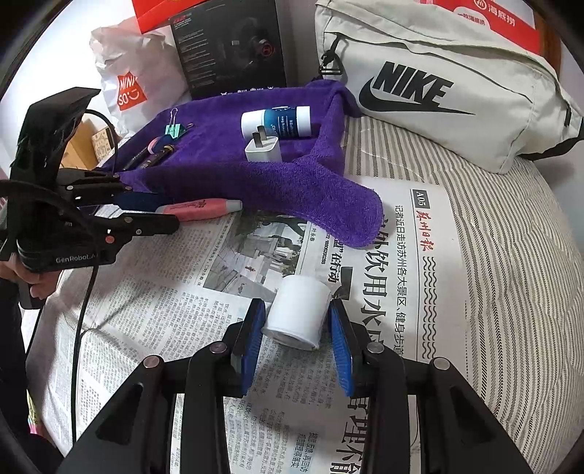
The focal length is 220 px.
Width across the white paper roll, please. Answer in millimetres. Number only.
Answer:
26
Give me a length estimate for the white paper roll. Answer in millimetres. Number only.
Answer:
37
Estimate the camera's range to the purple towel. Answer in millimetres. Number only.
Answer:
145
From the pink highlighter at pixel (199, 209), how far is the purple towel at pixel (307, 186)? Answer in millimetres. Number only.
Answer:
92
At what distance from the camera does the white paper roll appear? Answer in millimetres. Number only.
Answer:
102
